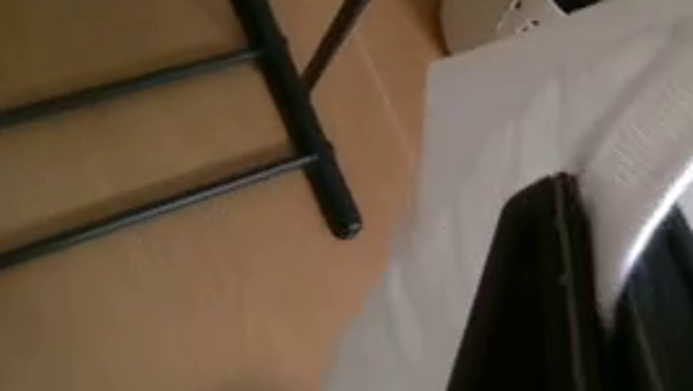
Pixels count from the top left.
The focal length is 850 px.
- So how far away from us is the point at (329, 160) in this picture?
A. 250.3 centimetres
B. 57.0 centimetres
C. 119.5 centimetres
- C. 119.5 centimetres
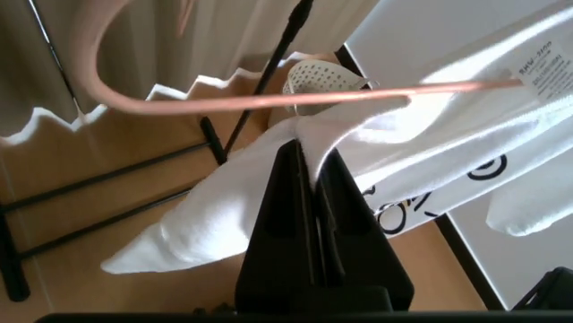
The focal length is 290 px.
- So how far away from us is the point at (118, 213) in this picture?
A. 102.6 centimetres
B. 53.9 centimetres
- A. 102.6 centimetres
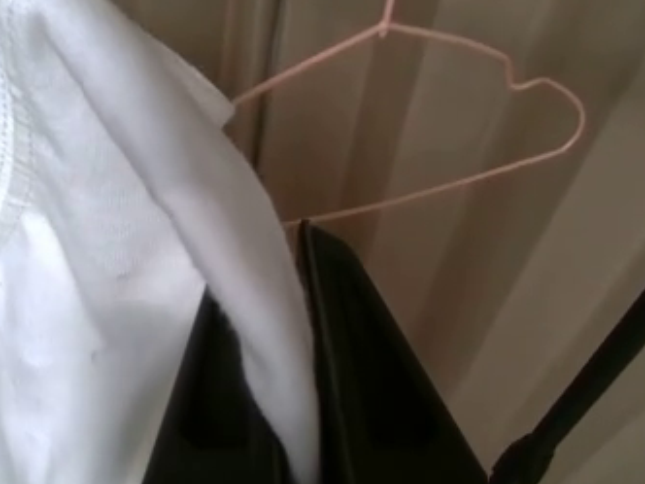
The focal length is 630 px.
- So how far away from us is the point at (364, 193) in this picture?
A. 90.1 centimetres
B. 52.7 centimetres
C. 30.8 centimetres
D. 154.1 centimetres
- A. 90.1 centimetres
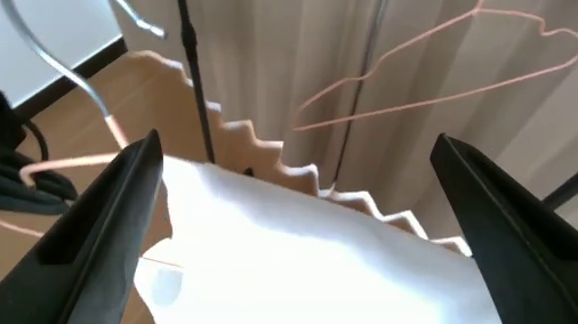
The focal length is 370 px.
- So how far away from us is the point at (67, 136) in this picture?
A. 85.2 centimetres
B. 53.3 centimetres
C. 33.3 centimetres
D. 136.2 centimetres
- D. 136.2 centimetres
